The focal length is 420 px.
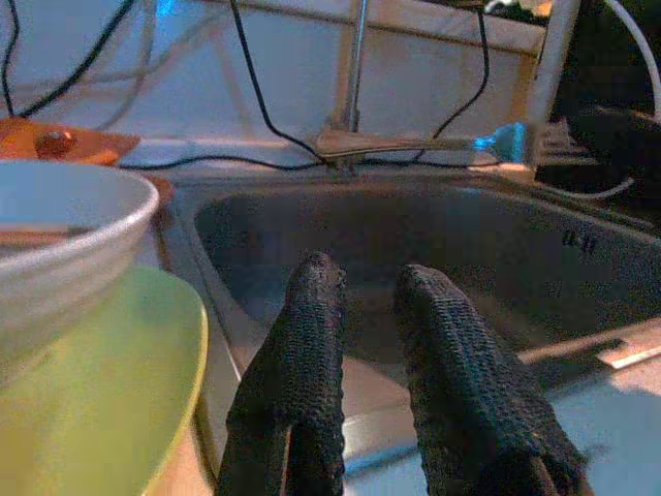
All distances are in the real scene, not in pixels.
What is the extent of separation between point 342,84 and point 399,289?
563 mm

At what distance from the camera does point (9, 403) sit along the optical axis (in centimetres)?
15.2

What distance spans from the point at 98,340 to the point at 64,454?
0.06 m

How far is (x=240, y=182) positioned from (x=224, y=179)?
0.02 meters

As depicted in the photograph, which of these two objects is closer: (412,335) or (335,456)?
(335,456)

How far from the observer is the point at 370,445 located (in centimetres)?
16.1

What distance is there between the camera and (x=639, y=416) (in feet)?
0.64

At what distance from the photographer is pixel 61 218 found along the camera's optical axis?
21.1 cm

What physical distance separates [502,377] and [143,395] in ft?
0.47

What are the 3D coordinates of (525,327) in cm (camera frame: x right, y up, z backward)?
(27.1, -11.2, -58.7)

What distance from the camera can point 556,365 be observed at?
219mm

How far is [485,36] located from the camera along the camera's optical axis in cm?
66.3

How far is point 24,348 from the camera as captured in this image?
13.1 cm

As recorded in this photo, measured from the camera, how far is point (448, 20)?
24.28 inches

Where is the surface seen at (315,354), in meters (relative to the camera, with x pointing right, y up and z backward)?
(-0.003, -0.017, -0.067)

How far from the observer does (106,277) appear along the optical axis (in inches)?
5.55

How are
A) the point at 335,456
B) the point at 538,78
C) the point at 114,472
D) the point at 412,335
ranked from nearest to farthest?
the point at 335,456 → the point at 412,335 → the point at 114,472 → the point at 538,78

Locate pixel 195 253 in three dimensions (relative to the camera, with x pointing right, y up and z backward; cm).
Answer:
(-10.9, -0.4, -32.8)

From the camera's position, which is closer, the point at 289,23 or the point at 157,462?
the point at 157,462

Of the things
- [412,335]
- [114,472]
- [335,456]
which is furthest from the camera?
[114,472]

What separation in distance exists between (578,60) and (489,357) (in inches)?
27.42

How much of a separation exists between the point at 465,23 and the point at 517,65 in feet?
0.53

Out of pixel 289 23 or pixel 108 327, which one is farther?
pixel 289 23
